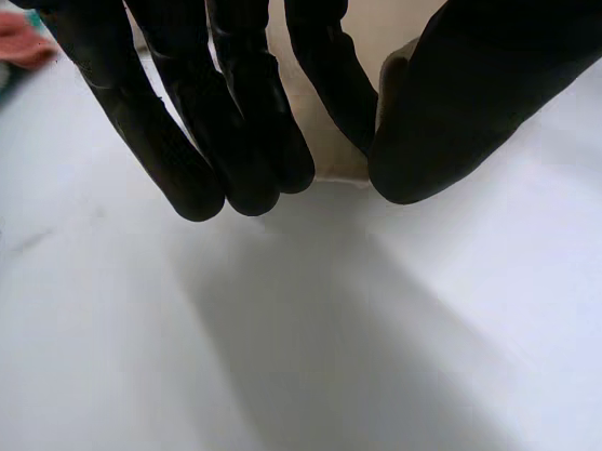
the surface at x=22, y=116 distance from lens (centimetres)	35.8
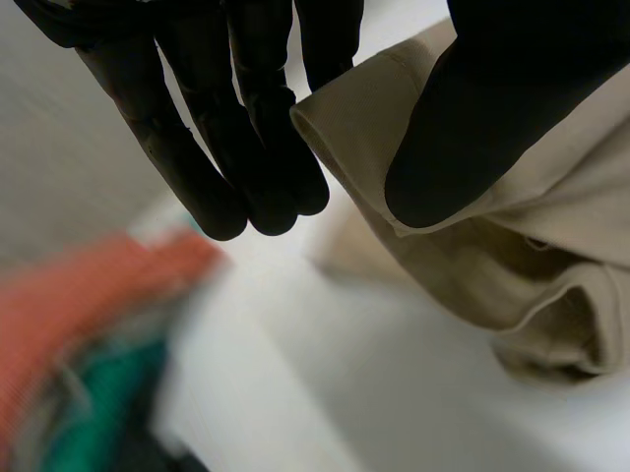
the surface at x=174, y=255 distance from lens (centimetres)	40.0
